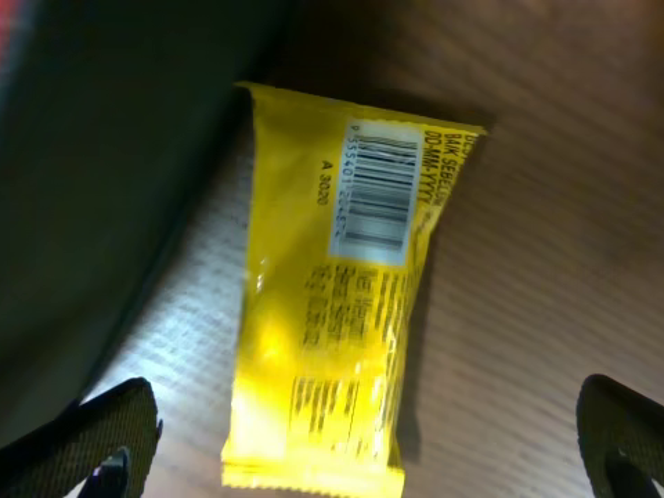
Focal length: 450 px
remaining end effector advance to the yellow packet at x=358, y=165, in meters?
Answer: Approx. 0.027 meters.
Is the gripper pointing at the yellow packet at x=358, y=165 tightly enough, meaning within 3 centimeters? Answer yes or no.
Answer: no
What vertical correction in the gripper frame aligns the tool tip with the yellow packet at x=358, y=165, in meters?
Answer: Up: 0.046 meters.
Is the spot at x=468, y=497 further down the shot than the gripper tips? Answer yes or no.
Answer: Yes.
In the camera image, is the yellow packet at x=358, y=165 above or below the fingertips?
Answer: Above.
